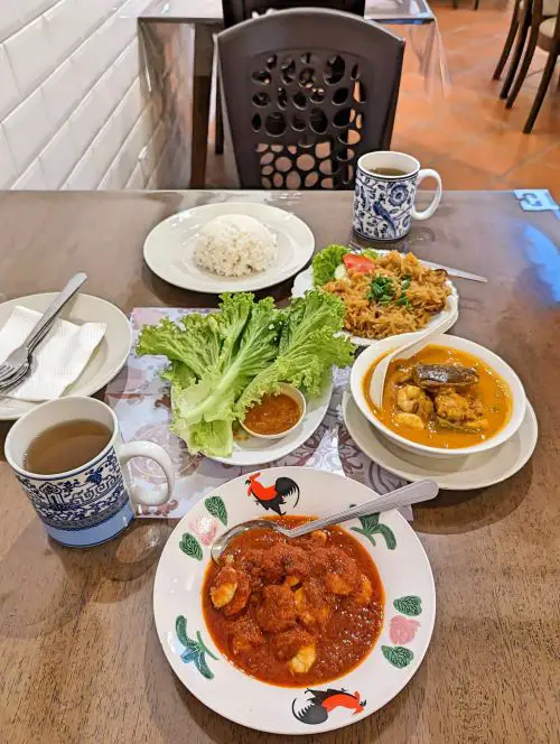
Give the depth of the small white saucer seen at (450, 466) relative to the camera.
Roughly 33.3 in

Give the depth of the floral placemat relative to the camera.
Roughly 33.6 in

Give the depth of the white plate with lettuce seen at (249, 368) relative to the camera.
Roughly 35.9 in

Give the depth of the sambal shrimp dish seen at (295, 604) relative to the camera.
Roughly 28.3 in

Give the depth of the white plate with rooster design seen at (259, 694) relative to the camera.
Roughly 26.6 in

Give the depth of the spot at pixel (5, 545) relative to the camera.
Roughly 31.2 in

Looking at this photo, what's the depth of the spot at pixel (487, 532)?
Roughly 31.7 in

